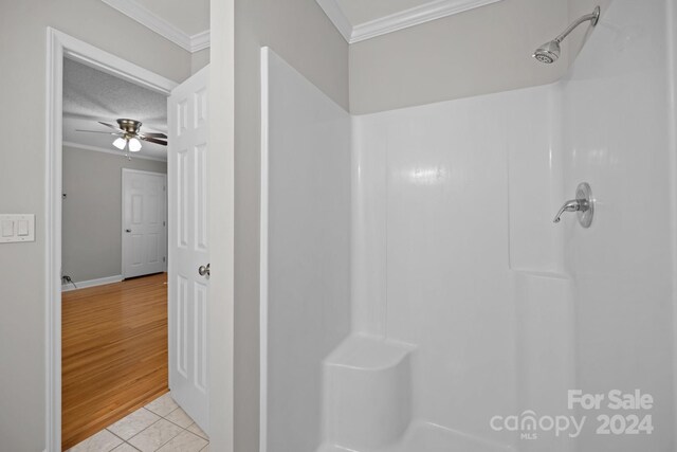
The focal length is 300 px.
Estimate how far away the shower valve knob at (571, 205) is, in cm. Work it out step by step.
Edges: (583, 181), (583, 227)
Actual span ≈ 18.2 cm
Span in pixels = 227 - 181 = 46 px
Distance from the camera = focal length × actual span / span in pixels = 300 × 18.2 / 46 = 118.7 cm
